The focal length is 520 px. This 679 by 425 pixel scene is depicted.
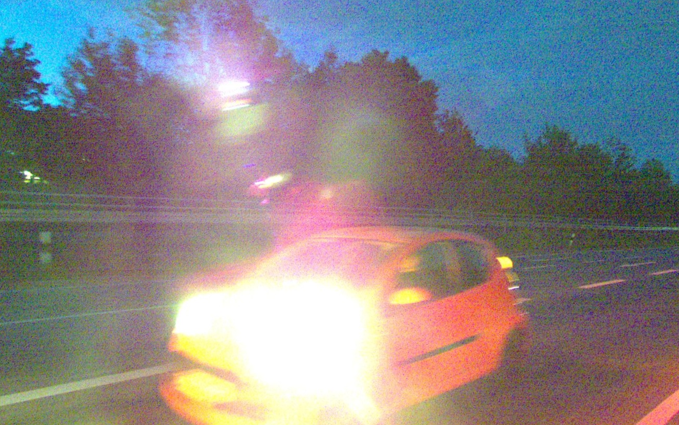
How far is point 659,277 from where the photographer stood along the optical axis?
17045 mm

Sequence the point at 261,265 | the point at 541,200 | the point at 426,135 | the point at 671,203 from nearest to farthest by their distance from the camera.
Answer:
the point at 261,265 < the point at 426,135 < the point at 541,200 < the point at 671,203

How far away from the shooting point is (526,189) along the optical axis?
41407mm

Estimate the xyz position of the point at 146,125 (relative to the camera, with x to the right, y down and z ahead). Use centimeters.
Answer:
(-707, -305, 1822)

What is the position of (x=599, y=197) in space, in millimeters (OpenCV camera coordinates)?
(24471, -1354, 53513)

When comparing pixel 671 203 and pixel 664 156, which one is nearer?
pixel 671 203

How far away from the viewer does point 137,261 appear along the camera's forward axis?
43.7 feet

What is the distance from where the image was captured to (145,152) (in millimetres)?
21033

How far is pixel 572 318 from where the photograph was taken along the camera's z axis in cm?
897

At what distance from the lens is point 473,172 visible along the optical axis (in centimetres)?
3473

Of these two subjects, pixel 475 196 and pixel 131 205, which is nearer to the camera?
pixel 131 205

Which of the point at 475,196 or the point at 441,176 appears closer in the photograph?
the point at 441,176

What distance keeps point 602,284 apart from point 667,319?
487cm

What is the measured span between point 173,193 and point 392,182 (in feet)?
43.4

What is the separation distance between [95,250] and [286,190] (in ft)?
38.4

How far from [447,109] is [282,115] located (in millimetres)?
19083

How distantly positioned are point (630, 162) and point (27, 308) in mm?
69808

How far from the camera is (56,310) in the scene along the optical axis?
814cm

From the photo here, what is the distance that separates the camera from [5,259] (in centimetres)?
1137

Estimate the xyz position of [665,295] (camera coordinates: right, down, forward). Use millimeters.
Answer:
(6963, 1734, 12295)

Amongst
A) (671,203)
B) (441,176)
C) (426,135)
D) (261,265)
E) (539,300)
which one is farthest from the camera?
(671,203)

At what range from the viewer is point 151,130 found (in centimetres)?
1899

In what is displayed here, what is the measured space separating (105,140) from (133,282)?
7.56 meters
